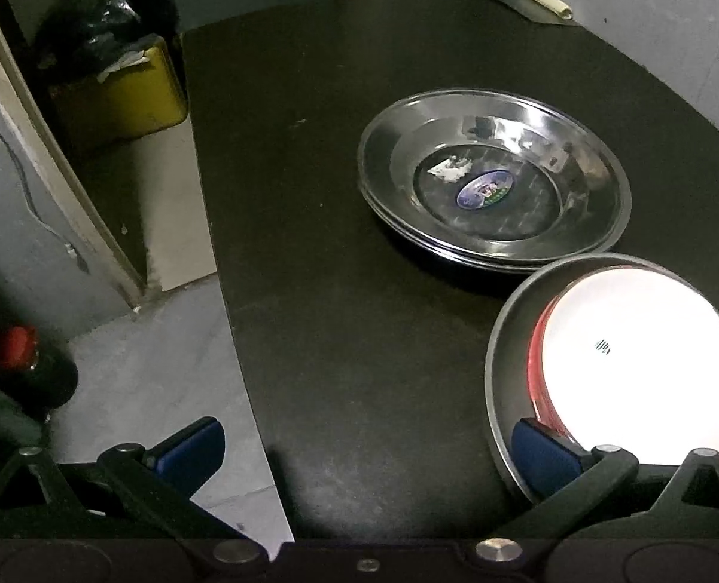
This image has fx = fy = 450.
Prompt: Where along the depth axis is the yellow bin, counting from the camera? Tell me briefly.
Response: The yellow bin sits about 139.7 cm away.

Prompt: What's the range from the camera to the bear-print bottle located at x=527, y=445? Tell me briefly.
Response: I don't see a bear-print bottle.

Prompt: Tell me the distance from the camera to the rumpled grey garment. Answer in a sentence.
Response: I can't answer that: there isn't a rumpled grey garment in the photo.

Prompt: What's the range from the camera to the spot at pixel x=320, y=104? Tell me briefly.
Response: About 34.0 cm from the camera.

Prompt: What's the z-distance of the black table located at x=334, y=274 from the camera? Tell me briefly.
Response: Close to 24.2 cm.

Prompt: How far does the spot at pixel x=70, y=203 lie from the point of view of this shot? Tell me briefly.
Response: Around 82.3 cm.

Prompt: Find a red-capped bottle. Give the pixel, then the depth in cm.
Response: x=26, y=349, 85.2 cm

Prompt: Is the small pale roll nearer than 30 cm to the camera or not?
Response: Nope

